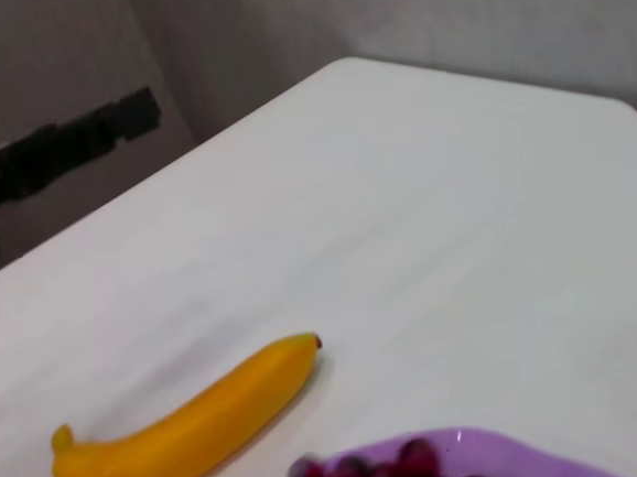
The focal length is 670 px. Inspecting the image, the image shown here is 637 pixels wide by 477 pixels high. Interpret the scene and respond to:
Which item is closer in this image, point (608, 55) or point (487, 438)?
point (487, 438)

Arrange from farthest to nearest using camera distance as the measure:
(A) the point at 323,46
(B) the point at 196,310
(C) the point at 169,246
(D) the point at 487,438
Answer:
1. (A) the point at 323,46
2. (C) the point at 169,246
3. (B) the point at 196,310
4. (D) the point at 487,438

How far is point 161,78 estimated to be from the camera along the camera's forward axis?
155.6 cm

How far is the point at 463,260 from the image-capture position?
48.5 cm

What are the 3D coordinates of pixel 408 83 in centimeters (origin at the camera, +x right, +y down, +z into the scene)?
(10.2, -17.6, 76.0)

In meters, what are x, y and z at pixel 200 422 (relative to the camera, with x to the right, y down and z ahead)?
(-0.069, 0.108, 0.390)

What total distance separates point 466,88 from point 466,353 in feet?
1.220

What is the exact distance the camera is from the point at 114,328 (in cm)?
55.7

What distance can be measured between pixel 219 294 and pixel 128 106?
21.5cm

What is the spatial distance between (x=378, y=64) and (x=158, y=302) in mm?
434

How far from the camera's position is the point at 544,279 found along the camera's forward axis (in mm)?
445

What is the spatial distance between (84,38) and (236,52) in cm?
46.4

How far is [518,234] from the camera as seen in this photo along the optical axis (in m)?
0.490

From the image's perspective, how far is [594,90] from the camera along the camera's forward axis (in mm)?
617

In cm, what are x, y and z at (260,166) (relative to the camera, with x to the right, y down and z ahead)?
(-6.2, -7.7, 71.4)

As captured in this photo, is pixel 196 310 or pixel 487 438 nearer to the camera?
pixel 487 438

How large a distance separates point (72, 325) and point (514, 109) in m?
0.447

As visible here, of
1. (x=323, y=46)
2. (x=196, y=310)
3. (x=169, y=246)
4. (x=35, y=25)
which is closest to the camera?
(x=196, y=310)

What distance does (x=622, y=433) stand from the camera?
0.340m

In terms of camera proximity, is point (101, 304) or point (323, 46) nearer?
point (101, 304)

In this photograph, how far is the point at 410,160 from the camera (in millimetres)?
623

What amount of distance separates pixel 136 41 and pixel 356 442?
133.2cm

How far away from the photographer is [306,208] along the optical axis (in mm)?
613
